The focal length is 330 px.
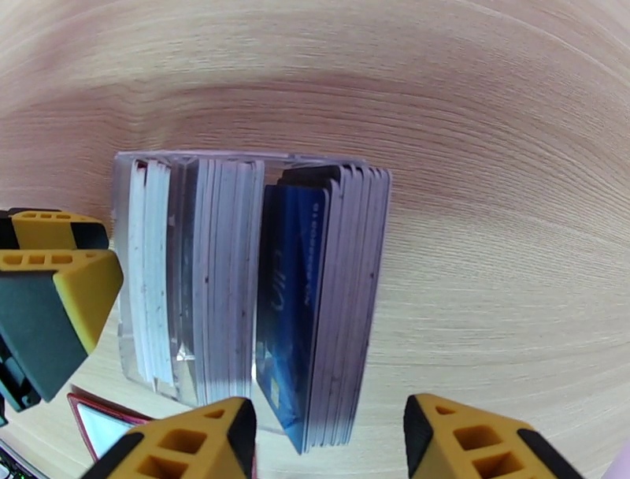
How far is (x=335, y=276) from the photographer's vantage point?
83mm

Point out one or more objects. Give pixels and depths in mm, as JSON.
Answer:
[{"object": "credit cards", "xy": [287, 316], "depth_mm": 98}, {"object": "card holder", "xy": [227, 284], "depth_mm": 96}]

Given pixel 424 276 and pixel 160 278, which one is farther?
pixel 424 276

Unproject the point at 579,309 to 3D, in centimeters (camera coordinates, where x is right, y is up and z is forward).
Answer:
(17.6, -4.3, 17.3)

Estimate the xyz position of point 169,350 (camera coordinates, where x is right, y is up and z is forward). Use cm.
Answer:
(-5.9, -3.9, 11.1)

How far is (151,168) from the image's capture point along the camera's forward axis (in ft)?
0.33

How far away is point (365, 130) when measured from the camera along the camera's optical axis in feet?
0.50

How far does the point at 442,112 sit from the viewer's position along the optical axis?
15.2 cm

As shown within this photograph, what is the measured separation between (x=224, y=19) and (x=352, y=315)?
0.539 ft

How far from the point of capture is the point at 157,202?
102 millimetres

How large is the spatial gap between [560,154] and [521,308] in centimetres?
9.7

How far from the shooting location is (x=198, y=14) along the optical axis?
0.14m

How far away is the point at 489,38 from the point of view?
14.3 centimetres

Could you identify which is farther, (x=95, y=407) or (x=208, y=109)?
(x=95, y=407)

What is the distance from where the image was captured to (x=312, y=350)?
0.282 feet

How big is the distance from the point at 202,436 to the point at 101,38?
225 mm

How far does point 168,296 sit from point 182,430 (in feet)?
0.18

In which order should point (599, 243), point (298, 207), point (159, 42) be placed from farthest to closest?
point (599, 243) → point (159, 42) → point (298, 207)
